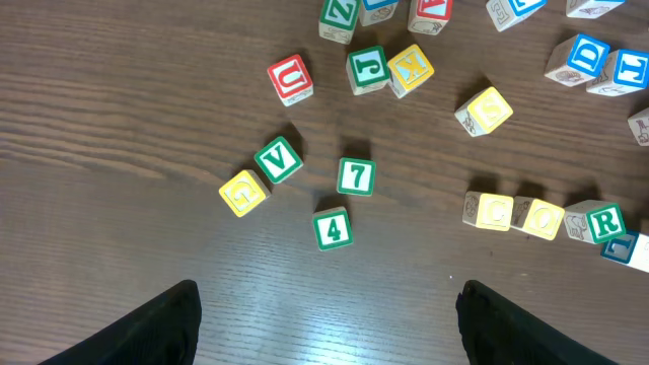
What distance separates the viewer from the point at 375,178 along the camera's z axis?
1.020 ft

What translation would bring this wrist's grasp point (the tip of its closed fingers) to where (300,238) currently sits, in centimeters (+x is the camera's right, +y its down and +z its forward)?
(-2.4, 1.9, 21.6)

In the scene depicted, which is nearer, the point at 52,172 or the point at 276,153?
the point at 276,153

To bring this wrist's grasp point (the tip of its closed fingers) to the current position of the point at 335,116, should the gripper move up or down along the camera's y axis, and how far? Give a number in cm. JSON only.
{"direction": "up", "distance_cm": 9.6}

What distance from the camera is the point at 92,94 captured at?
0.306 meters

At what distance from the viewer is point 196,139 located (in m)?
0.308

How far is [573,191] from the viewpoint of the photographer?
0.313 meters

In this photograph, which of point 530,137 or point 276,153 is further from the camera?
point 530,137

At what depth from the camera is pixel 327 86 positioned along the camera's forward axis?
0.308 m

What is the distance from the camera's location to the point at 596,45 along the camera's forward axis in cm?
28.0

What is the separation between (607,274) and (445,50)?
0.267m

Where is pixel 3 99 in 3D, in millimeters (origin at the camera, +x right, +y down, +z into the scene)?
(-302, -78, 305)

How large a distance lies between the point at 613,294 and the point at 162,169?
17.66 inches

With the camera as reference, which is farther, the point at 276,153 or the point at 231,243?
the point at 231,243

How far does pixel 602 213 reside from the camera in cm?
28.4

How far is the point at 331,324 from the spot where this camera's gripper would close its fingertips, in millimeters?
242

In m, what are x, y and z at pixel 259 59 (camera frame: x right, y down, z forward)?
(-0.063, -0.115, 0.306)

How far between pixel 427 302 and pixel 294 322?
5.06 inches

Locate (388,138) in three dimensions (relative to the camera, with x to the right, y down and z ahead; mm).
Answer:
(58, -42, 310)

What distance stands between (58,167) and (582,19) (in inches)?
20.27

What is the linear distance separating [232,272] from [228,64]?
0.195m

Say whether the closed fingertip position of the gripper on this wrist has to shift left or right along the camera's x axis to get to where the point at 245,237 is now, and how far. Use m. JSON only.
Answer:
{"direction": "left", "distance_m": 0.075}

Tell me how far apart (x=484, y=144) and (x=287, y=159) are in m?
0.186

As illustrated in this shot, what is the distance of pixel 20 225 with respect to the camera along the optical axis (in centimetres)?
30.9

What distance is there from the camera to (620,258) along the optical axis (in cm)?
29.3
